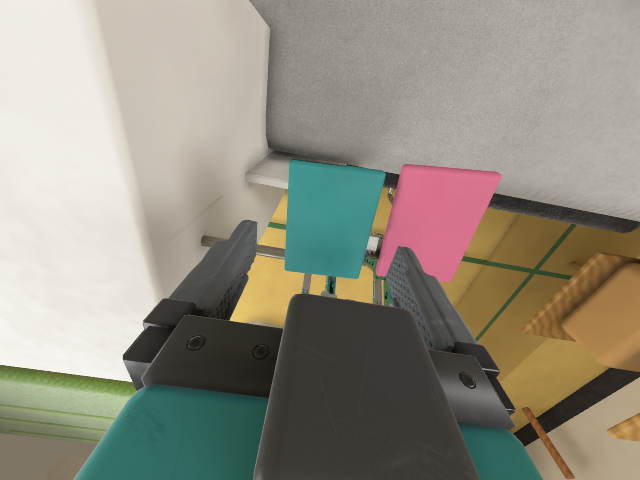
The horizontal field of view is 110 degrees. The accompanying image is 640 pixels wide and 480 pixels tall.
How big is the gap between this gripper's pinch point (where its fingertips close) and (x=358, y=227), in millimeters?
41

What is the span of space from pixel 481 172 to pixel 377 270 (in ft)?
0.353

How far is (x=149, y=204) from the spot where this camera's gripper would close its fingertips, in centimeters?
16.9

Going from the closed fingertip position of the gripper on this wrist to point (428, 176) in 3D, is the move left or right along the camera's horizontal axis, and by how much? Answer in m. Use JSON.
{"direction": "right", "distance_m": 0.073}

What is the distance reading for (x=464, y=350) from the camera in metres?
0.086

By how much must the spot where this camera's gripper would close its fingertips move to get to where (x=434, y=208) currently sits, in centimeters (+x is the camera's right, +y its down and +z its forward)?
(8.3, -3.1, 1.4)

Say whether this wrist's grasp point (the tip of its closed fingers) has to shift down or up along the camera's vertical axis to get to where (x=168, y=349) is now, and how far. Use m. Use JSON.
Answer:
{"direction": "down", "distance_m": 0.021}

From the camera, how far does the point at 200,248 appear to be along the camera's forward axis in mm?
319

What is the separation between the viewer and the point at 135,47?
0.535 ft

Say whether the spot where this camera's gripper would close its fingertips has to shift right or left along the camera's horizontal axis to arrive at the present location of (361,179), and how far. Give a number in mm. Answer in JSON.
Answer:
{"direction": "right", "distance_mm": 26}

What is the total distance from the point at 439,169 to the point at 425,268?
0.086 meters

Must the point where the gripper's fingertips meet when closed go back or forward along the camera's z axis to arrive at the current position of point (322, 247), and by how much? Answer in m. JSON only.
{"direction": "forward", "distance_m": 0.035}

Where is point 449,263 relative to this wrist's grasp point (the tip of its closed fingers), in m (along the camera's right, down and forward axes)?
(0.109, 0.013, 0.039)

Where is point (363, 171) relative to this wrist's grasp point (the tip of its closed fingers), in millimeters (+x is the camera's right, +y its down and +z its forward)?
(27, -56, 2)

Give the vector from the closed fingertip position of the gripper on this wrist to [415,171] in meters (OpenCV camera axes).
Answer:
(0.063, -0.055, 0.000)

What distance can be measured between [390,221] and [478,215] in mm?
66

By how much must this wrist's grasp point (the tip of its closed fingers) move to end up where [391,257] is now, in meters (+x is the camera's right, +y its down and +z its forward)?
(0.058, 0.008, 0.038)

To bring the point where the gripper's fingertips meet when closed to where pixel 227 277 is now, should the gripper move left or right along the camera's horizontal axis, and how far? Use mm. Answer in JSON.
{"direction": "left", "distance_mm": 45}

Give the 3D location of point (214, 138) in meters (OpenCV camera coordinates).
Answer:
(-0.142, -0.136, 0.304)

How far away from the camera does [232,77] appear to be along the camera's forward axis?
32.6cm
